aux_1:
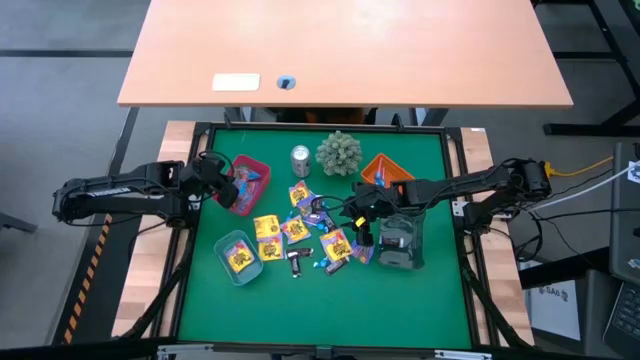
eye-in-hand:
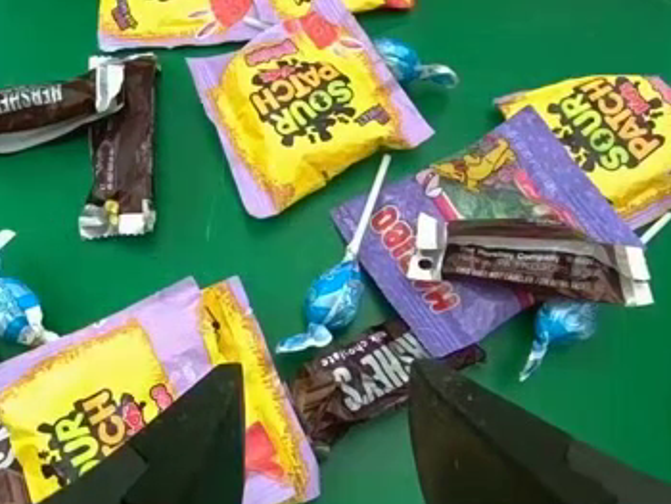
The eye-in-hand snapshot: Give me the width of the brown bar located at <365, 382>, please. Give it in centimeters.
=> 2.6 cm.
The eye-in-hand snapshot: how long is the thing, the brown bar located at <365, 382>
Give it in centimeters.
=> 4.8 cm.
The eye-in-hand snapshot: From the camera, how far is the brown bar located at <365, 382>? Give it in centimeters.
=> 20.2 cm.
